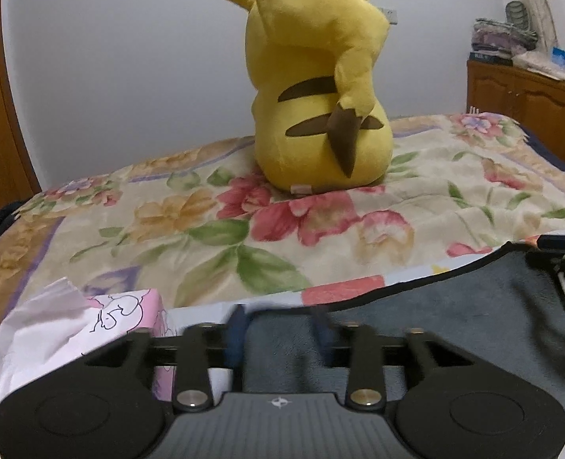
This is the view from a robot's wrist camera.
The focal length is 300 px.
Pixel column 350, row 95 is how far from the camera, in m? Roughly is fine.
0.35 meters.
Pixel column 449, row 103 is how far from the camera, in m? Roughly is fine.
1.46 meters.
Pixel column 211, row 27 is how far from the camera, in m? Roughly is fine.
1.08 meters.
Pixel column 305, row 60 is how far from the camera, in m? Roughly is fine.
0.37 meters.
Pixel column 334, row 273 is how far from the camera, in m? Roughly is fine.
0.30 meters.
Pixel column 450, row 159 is how far from the camera, in m? Roughly is fine.
0.53 meters.
Given 0.6 meters, is pixel column 453, row 111 nearer the camera than that? Write 1 for yes and 0 for no.
0
